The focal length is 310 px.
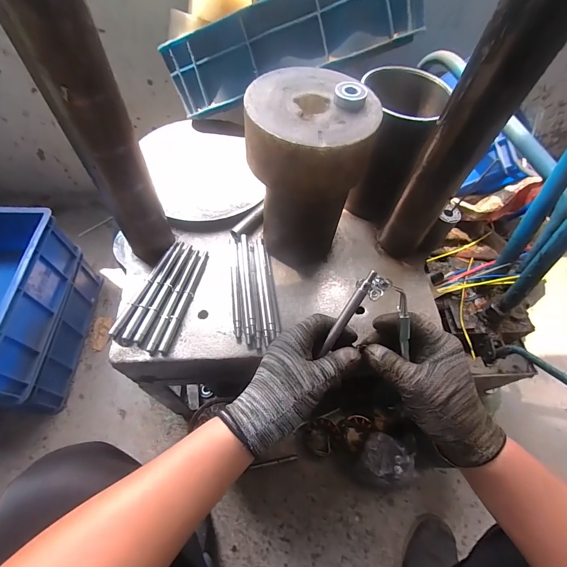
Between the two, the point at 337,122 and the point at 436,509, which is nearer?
the point at 337,122

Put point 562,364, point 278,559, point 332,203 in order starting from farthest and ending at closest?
point 562,364
point 278,559
point 332,203

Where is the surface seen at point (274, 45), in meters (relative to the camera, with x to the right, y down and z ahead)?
(-0.015, -0.395, 0.517)

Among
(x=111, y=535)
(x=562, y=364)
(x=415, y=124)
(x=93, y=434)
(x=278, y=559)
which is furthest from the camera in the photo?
(x=562, y=364)

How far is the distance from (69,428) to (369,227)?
2.626 feet

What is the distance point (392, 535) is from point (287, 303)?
2.005 ft

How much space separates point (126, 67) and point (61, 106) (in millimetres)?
669

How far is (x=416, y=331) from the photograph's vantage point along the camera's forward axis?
0.316 m

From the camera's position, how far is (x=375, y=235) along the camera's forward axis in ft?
1.735

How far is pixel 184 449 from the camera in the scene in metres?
0.274

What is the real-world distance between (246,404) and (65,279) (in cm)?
69.5

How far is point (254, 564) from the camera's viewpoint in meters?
0.638

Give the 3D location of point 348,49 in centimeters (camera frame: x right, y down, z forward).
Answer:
(10.7, -38.8, 51.7)

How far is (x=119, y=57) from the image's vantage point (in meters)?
0.764

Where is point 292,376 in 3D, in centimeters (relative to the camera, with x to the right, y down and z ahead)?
(0.8, 8.7, 29.4)

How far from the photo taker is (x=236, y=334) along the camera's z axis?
0.421m

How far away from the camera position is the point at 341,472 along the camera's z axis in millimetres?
721

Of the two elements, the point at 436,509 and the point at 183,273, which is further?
the point at 436,509

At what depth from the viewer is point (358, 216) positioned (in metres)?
0.544

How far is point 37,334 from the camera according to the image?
0.673m

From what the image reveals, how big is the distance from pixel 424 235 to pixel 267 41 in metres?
0.408

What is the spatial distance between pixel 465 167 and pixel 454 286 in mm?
262

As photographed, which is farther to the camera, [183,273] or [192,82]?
[192,82]
